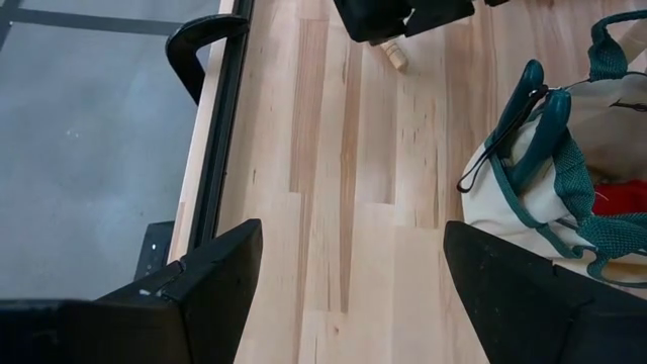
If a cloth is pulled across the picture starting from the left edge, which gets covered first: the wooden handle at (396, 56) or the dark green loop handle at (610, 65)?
the wooden handle
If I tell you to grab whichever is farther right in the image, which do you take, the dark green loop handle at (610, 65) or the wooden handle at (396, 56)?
the dark green loop handle
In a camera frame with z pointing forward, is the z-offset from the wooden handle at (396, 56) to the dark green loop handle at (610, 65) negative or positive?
negative
